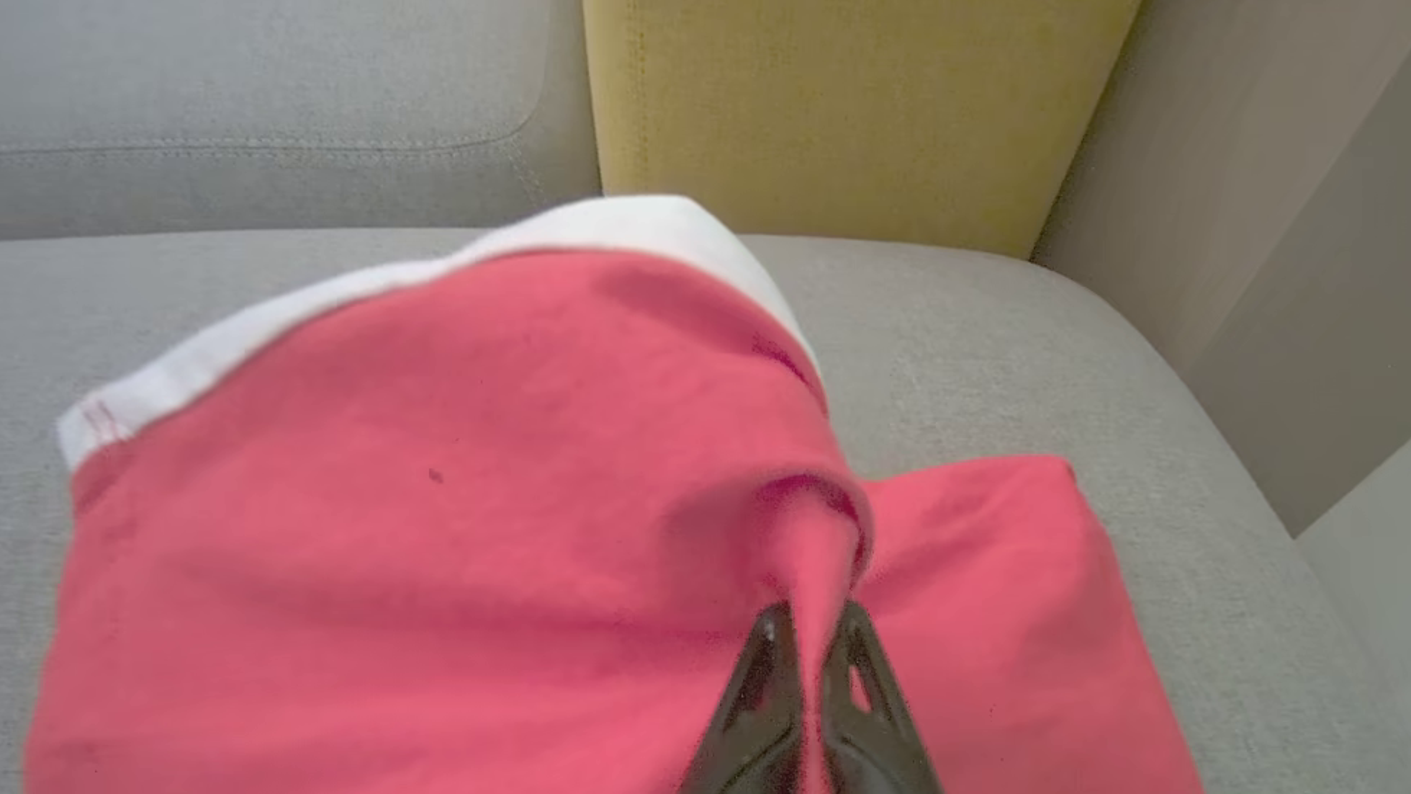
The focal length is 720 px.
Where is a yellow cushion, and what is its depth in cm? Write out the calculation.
Pixel: (864, 111)
Edges: (595, 120), (1087, 120)
Apparent span = 1087 − 595 = 492 px
Actual span ≈ 31.4 cm
Distance = focal length × actual span ÷ apparent span = 720 × 31.4 ÷ 492 = 46.0 cm
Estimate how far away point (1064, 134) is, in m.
0.472
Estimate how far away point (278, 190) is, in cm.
43.8
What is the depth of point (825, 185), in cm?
46.1
